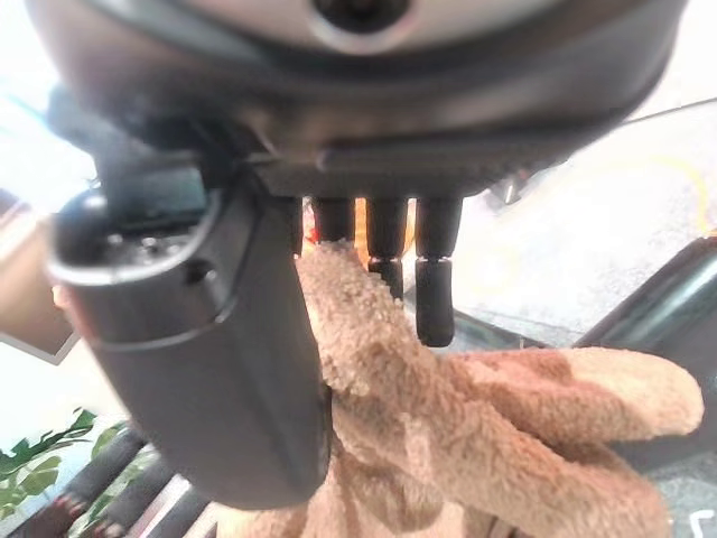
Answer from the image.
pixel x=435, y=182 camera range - 73 mm
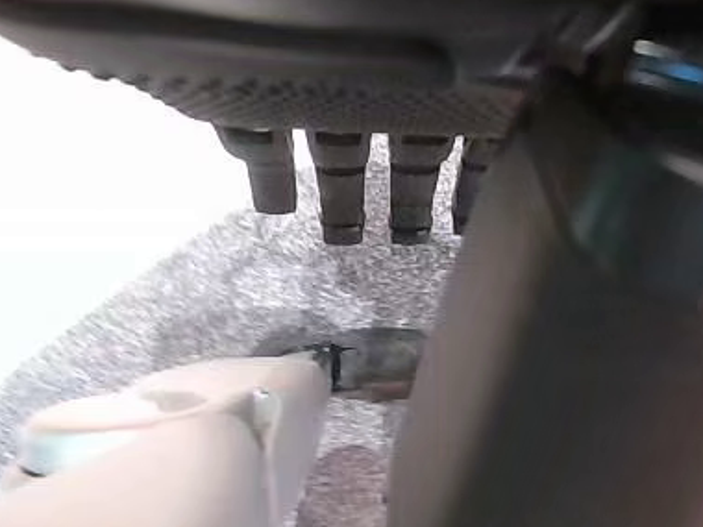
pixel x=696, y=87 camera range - 57 mm
